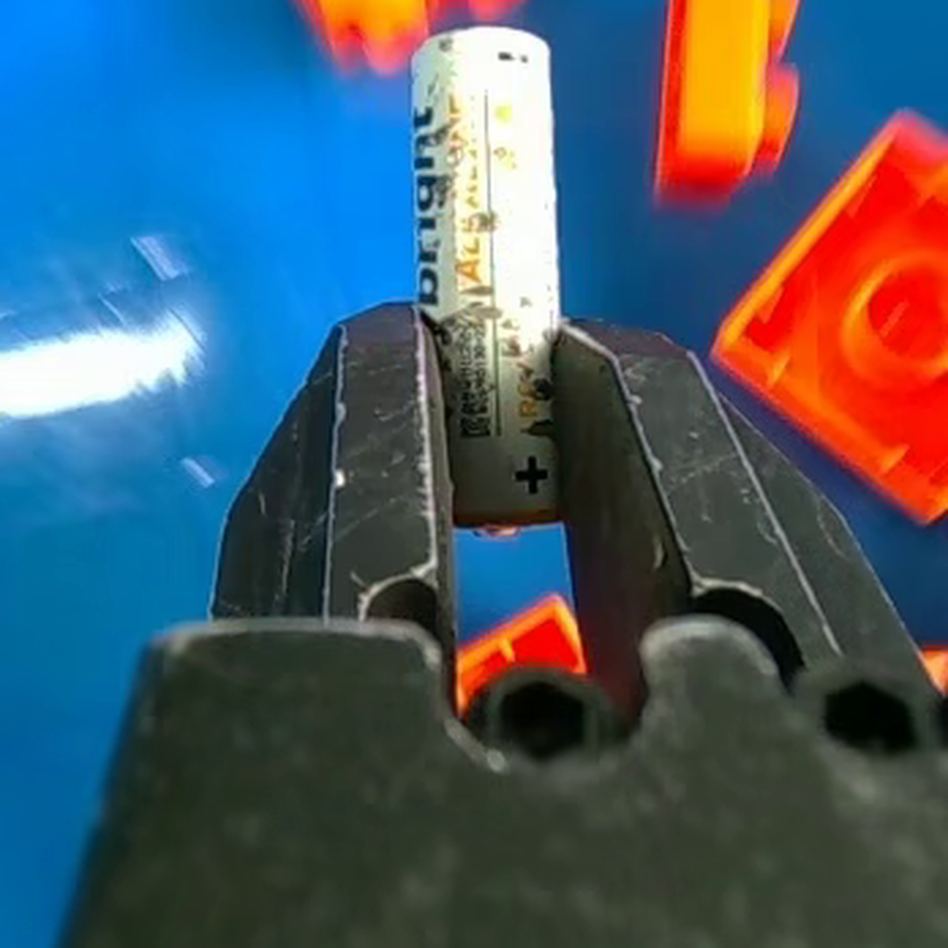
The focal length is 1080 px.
I'm curious how long the battery at (483, 80) is. In inches, please. Just the number. Answer: 2.0
need width of the battery at (483, 80)
In inches, please. Just the number. Answer: 0.5
